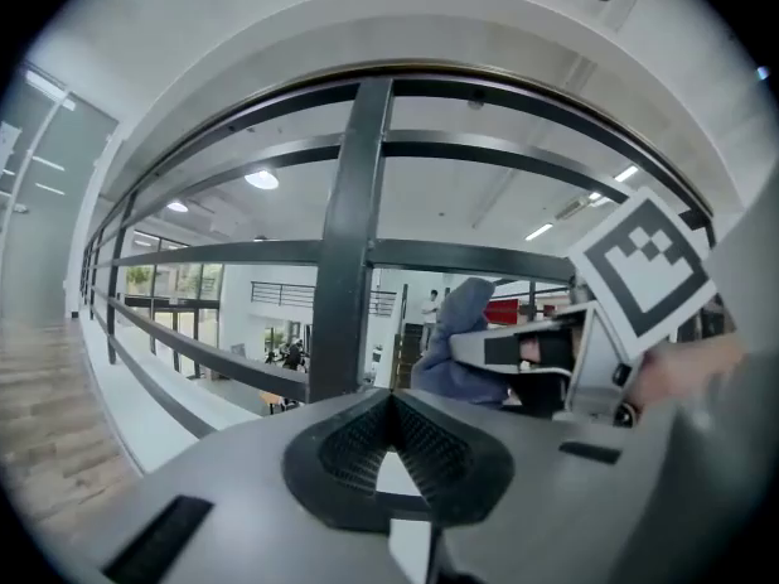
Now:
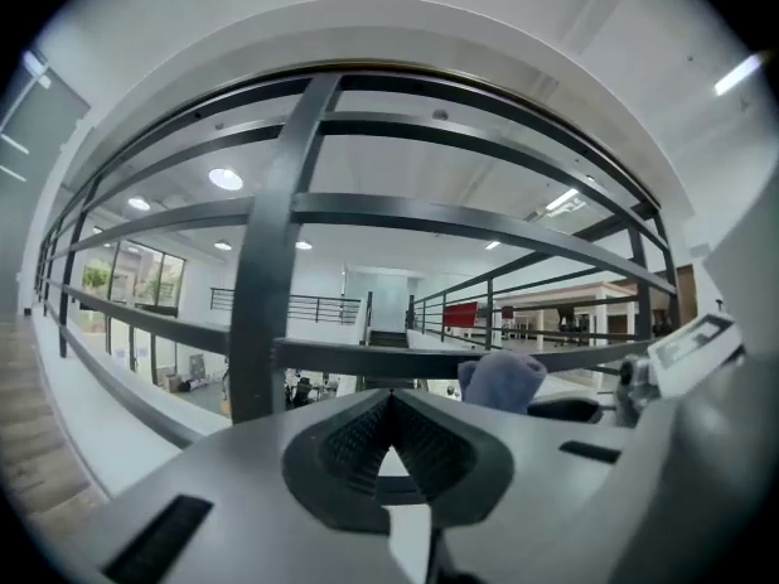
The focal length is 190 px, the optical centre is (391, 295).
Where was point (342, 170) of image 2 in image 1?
hidden
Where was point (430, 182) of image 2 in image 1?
[466, 171]
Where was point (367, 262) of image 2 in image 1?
hidden
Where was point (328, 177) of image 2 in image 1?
hidden
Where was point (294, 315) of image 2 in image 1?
hidden
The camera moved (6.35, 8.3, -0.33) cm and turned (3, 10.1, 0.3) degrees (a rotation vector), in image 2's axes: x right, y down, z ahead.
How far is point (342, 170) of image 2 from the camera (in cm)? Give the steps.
In image 1: hidden, so can't triangulate
Depth ≈ 395.2 cm
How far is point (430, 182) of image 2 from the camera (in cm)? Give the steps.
In image 1: (466, 171)
Lens distortion: too large to triangulate
Depth ≈ 419.4 cm
